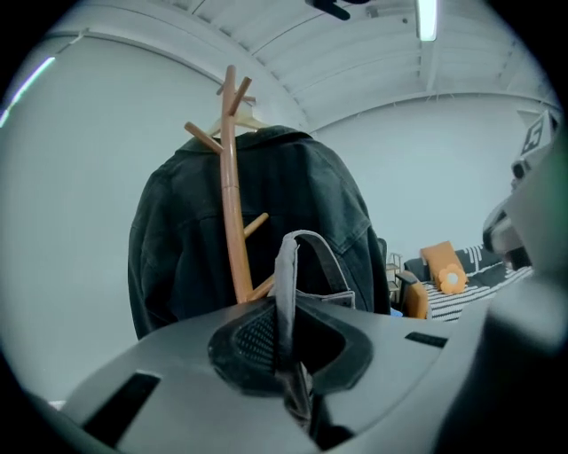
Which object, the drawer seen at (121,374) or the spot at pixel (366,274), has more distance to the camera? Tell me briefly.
I can't tell, because I don't see any drawer.
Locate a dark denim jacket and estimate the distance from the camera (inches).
(306,205), 9 in
